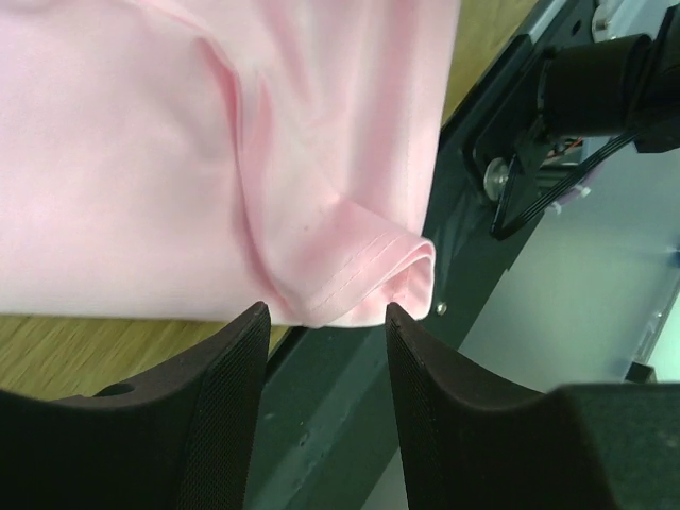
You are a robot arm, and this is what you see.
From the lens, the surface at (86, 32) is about 5.3 in away.
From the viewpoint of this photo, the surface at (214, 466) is 3.4 in away.
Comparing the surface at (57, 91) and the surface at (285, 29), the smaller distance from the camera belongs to the surface at (57, 91).
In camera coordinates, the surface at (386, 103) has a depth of 8.1 in.
